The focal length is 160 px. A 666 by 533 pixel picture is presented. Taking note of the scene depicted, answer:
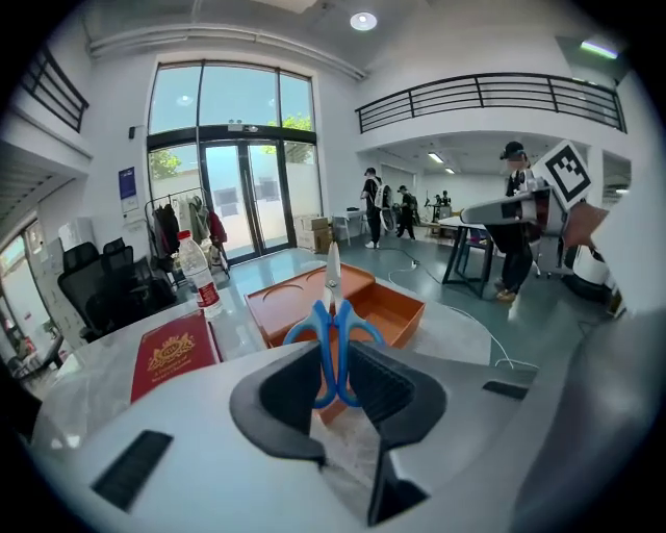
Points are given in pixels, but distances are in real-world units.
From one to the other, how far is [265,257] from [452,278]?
3226 millimetres

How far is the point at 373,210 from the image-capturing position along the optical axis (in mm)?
2875

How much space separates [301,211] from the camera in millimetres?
3564

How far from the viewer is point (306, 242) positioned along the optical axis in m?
3.230

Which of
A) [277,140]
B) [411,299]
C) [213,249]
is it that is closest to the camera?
[411,299]

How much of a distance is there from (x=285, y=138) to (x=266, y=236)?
219.6 centimetres

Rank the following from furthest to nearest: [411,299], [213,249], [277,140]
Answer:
[277,140] > [213,249] > [411,299]

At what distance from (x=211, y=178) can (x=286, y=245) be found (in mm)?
2026

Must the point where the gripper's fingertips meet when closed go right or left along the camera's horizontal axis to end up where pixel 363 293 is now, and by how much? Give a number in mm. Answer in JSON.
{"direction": "right", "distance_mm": 54}

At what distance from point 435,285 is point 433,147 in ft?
13.596

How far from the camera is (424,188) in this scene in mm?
5695

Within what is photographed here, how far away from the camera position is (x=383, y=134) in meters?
3.077

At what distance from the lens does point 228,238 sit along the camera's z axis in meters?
2.623

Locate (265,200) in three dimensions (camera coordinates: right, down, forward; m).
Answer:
(-1.373, -1.337, 2.931)

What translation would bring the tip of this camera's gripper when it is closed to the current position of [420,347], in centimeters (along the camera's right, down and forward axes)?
(14.1, 8.6, 12.0)

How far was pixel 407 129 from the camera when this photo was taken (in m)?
2.614

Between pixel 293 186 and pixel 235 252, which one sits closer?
pixel 235 252

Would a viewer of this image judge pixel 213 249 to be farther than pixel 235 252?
No

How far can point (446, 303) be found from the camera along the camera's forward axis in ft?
4.389

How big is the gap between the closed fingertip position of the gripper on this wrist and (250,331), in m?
0.285

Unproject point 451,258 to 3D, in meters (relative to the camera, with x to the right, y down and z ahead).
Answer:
(1.294, -0.077, 1.487)

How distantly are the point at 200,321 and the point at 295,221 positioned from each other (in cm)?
334.7

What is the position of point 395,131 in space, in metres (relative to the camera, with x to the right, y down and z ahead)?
(1.447, -3.094, 2.822)

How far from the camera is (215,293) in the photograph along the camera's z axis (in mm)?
347

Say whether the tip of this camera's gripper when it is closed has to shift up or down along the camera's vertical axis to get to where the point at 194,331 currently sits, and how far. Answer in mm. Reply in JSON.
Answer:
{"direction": "down", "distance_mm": 73}

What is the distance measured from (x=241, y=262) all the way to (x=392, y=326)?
127.77 inches
